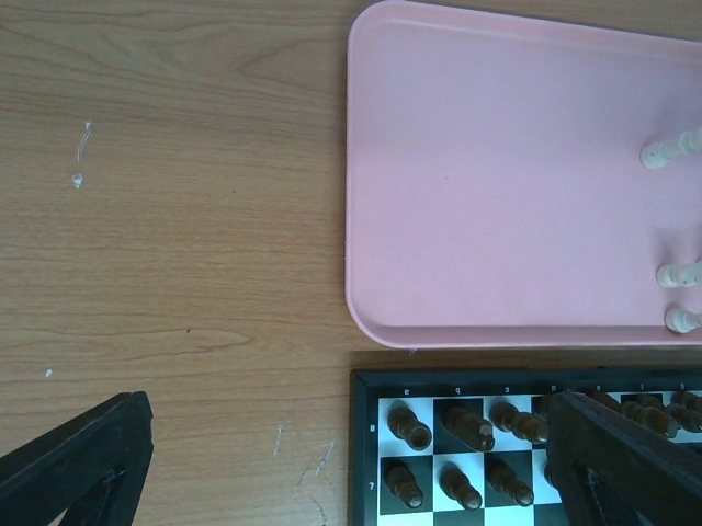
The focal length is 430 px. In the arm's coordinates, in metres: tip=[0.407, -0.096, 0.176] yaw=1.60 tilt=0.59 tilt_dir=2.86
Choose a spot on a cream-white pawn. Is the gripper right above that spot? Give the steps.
Cream-white pawn: at (681, 320)
Going straight down, the gripper lands at: (296, 357)
Error right in the image ~ 0.261 m
Error up in the image ~ 0.021 m
Image right, in the arm's axes = (cos(yaw), sin(yaw)) = (cos(1.60), sin(1.60)) = (-0.029, 1.000)
Image up, in the arm's axes = (-sin(yaw), cos(yaw)) = (-1.000, -0.029)
Move = error right * image right + error up * image up = 0.261 * (-0.029, 1.000) + 0.021 * (-1.000, -0.029) = (-0.029, 0.260) m
Target = tip + move = (0.407, -0.096) + (-0.029, 0.260) = (0.378, 0.164) m
Length of the move = sqrt((-0.029)**2 + 0.260**2) = 0.262 m
Lined up (within 0.02 m)? 0.262 >= 0.02, so no
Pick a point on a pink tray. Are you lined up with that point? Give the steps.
Pink tray: at (510, 221)
Going straight down, the gripper lands at: (296, 357)
Error right in the image ~ 0.141 m
Error up in the image ~ 0.087 m
Image right, in the arm's axes = (cos(yaw), sin(yaw)) = (cos(1.60), sin(1.60)) = (-0.029, 1.000)
Image up, in the arm's axes = (-sin(yaw), cos(yaw)) = (-1.000, -0.029)
Move = error right * image right + error up * image up = 0.141 * (-0.029, 1.000) + 0.087 * (-1.000, -0.029) = (-0.091, 0.138) m
Target = tip + move = (0.407, -0.096) + (-0.091, 0.138) = (0.316, 0.042) m
Length of the move = sqrt((-0.091)**2 + 0.138**2) = 0.165 m
Lined up (within 0.02 m)? 0.165 >= 0.02, so no
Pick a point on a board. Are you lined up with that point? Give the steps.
Board: at (425, 391)
Going straight down, the gripper lands at: (296, 357)
Error right in the image ~ 0.073 m
Error up in the image ~ -0.019 m
Image right, in the arm's axes = (cos(yaw), sin(yaw)) = (cos(1.60), sin(1.60)) = (-0.029, 1.000)
Image up, in the arm's axes = (-sin(yaw), cos(yaw)) = (-1.000, -0.029)
Move = error right * image right + error up * image up = 0.073 * (-0.029, 1.000) + (-0.019) * (-1.000, -0.029) = (0.017, 0.074) m
Target = tip + move = (0.407, -0.096) + (0.017, 0.074) = (0.424, -0.022) m
Length of the move = sqrt(0.017**2 + 0.074**2) = 0.076 m
Lined up (within 0.02 m)? 0.076 >= 0.02, so no
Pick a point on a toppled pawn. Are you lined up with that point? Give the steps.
Toppled pawn: at (468, 426)
Going straight down, the gripper lands at: (296, 357)
Error right in the image ~ 0.087 m
Error up in the image ~ -0.034 m
Image right, in the arm's axes = (cos(yaw), sin(yaw)) = (cos(1.60), sin(1.60)) = (-0.029, 1.000)
Image up, in the arm's axes = (-sin(yaw), cos(yaw)) = (-1.000, -0.029)
Move = error right * image right + error up * image up = 0.087 * (-0.029, 1.000) + (-0.034) * (-1.000, -0.029) = (0.031, 0.088) m
Target = tip + move = (0.407, -0.096) + (0.031, 0.088) = (0.438, -0.008) m
Length of the move = sqrt(0.031**2 + 0.088**2) = 0.093 m
Lined up (within 0.02 m)? 0.093 >= 0.02, so no
